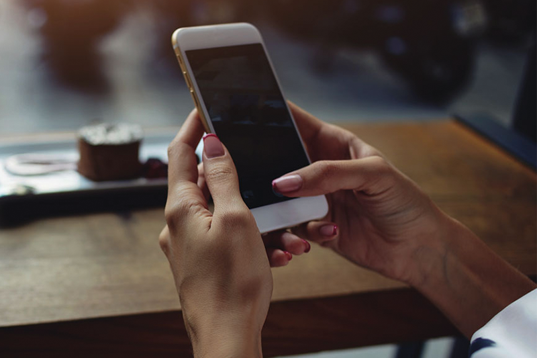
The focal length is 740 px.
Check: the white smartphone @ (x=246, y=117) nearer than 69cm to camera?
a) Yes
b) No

a

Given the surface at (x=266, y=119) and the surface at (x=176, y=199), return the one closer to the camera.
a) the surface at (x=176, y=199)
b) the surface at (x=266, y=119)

a

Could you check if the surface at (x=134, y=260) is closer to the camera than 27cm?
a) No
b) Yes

a

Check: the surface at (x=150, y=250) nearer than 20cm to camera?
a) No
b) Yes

a

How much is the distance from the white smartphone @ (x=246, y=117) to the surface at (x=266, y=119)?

1.5cm

